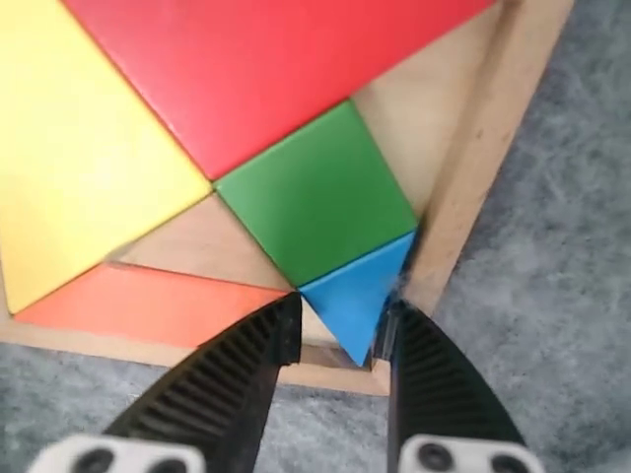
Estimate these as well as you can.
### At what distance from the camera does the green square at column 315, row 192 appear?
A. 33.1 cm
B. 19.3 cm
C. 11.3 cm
C

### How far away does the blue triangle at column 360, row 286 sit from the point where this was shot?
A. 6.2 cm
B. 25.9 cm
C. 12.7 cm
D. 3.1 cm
C

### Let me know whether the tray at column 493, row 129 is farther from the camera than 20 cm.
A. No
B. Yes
A

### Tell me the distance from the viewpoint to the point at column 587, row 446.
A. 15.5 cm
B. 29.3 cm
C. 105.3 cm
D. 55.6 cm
A

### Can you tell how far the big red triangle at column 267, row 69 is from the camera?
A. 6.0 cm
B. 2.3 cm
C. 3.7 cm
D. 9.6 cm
D

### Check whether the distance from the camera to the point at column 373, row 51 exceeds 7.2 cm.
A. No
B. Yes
B

